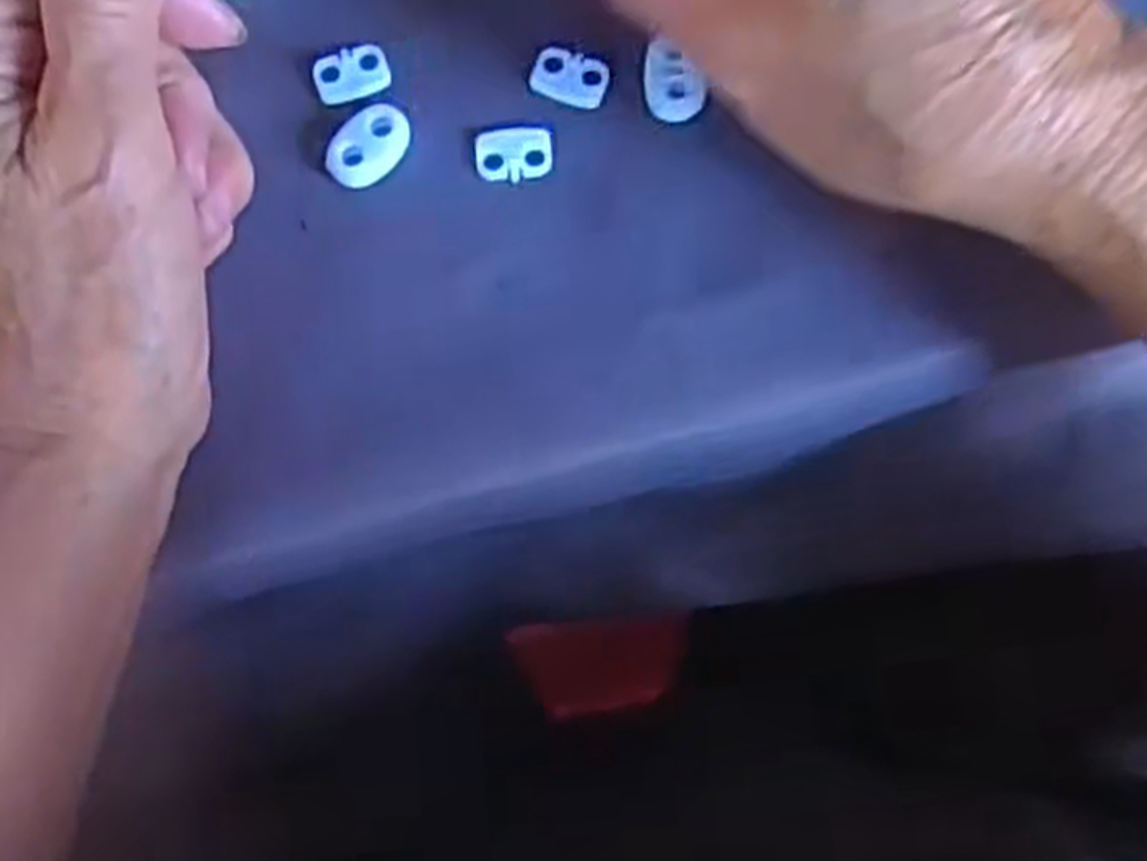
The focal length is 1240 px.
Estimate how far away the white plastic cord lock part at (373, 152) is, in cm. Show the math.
Opposite edges: (333, 181), (403, 111)
Physical span ≈ 2.4 cm
Span in pixels = √((403 - 333)² + (181 - 111)²) = 99 px
Depth = focal length · physical span / span in pixels = 1240 · 2.4 / 99 = 30.1 cm
